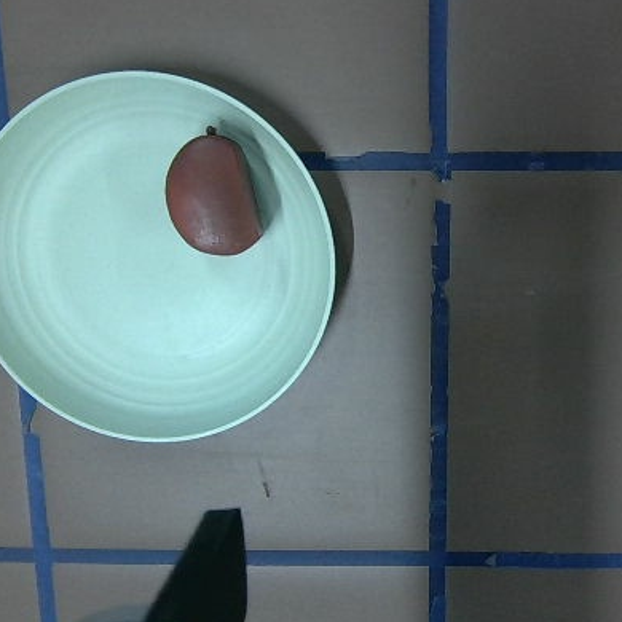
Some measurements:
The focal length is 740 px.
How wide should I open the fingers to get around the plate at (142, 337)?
0.198 meters
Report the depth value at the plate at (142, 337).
0.423 meters
